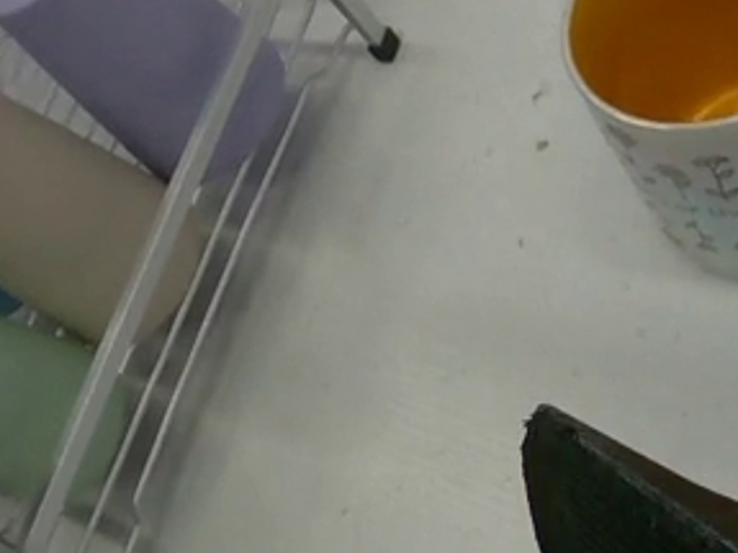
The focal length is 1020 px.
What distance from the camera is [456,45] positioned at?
1.639 ft

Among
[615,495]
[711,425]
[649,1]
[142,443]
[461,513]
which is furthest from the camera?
[142,443]

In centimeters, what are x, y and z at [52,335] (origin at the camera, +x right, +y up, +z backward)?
(-13.9, -2.6, -43.2)

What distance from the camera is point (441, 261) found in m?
0.457

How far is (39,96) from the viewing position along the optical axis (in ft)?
1.727

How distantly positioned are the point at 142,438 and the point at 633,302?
24.2 cm

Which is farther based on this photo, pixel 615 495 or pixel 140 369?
pixel 140 369

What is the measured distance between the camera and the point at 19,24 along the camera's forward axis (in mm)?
386

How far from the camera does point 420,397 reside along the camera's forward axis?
0.435 meters

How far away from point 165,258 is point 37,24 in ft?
0.347

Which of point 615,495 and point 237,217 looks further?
point 237,217

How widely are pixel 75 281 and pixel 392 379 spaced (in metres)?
0.142

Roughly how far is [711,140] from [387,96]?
0.232m

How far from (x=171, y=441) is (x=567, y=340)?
0.645 ft

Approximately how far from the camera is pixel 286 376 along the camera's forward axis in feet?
1.543

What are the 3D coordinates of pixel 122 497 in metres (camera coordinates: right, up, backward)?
(-0.121, -0.109, -0.486)

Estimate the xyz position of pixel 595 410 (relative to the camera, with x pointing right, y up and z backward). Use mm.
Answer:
(85, -51, -400)

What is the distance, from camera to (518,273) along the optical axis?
437 mm

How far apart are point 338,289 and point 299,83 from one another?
0.416ft

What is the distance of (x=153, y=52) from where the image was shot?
1.359 ft

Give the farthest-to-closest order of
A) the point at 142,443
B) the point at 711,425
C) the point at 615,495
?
the point at 142,443, the point at 711,425, the point at 615,495

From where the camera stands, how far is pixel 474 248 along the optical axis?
1.483ft
